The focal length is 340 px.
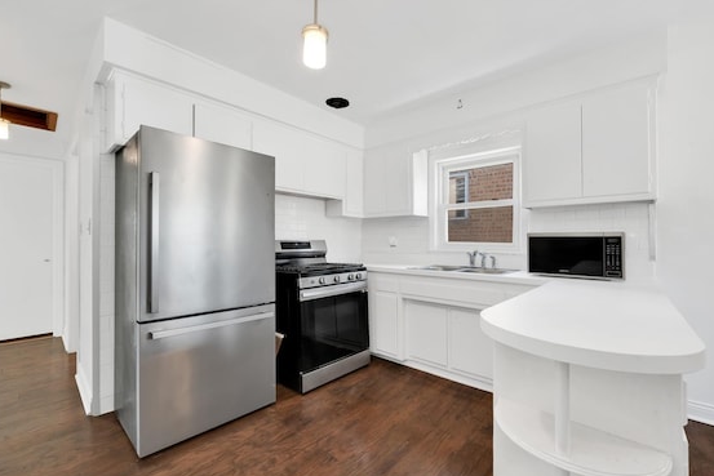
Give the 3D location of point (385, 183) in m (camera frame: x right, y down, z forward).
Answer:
(0.31, -0.59, 3.67)

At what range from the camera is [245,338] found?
89.1 inches

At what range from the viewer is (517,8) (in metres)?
1.92

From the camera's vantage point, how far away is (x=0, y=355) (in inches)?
142

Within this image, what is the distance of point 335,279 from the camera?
2.91 metres

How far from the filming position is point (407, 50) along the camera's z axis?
7.77 feet

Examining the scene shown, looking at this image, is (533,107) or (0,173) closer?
(533,107)

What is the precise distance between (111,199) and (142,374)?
4.17ft

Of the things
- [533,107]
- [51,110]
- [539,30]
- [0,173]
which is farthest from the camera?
[0,173]

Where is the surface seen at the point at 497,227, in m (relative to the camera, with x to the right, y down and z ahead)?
(1.32, -0.10, 3.18)

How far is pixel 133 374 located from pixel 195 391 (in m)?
0.34

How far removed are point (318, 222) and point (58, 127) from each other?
9.78ft

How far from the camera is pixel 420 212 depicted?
11.6 ft

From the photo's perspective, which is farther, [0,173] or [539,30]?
[0,173]

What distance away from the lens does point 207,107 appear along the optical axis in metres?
2.54

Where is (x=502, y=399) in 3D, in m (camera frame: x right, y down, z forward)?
(0.53, 0.58, 1.24)

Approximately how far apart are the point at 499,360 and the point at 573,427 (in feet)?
0.93

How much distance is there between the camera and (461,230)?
11.3 feet

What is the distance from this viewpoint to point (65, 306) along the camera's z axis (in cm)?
407

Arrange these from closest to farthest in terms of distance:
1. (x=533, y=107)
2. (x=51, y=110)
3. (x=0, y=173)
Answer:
(x=533, y=107), (x=51, y=110), (x=0, y=173)

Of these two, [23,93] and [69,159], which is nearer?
[23,93]

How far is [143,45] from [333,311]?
2321 mm

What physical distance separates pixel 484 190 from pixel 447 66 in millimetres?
1242
